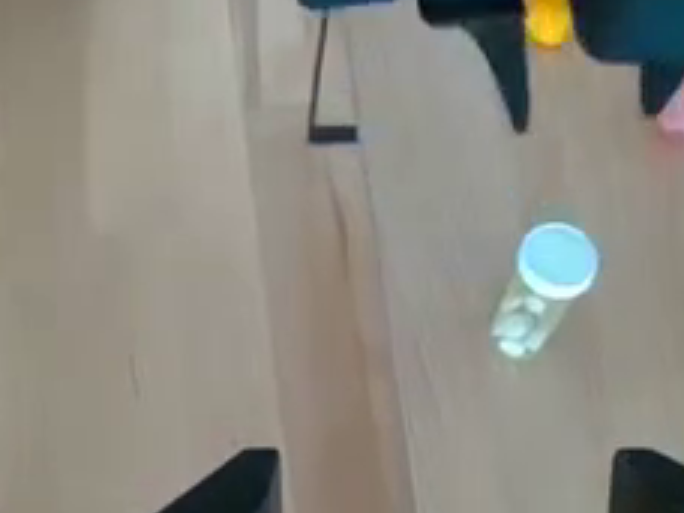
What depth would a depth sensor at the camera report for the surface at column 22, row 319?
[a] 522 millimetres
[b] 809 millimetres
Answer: [a] 522 millimetres
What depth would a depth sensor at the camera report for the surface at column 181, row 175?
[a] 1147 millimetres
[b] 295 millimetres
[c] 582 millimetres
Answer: [c] 582 millimetres
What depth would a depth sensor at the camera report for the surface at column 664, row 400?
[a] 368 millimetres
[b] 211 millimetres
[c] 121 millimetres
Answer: [a] 368 millimetres
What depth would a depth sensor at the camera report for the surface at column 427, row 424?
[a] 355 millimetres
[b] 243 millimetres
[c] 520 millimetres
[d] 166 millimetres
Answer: [a] 355 millimetres
